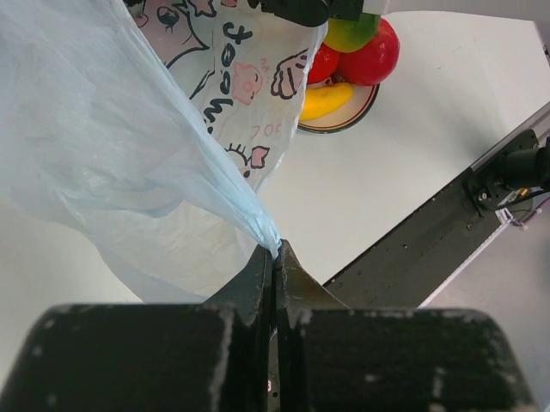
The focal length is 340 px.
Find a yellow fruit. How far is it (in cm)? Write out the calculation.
Position in the image: (327, 99)
Opposite edges: (323, 87), (328, 113)
Size in pixels = √((328 − 323)² + (113 − 87)²) = 26 px
Actual size ≈ 3.2 cm
Distance = focal length × actual size / size in pixels = 340 × 3.2 / 26 = 41.8 cm
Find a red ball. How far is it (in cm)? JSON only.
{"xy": [367, 66], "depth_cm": 40.0}
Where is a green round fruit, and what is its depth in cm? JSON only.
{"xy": [348, 36], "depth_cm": 34.6}
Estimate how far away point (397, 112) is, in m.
0.493
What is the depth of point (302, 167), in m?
0.431
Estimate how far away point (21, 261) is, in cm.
31.4
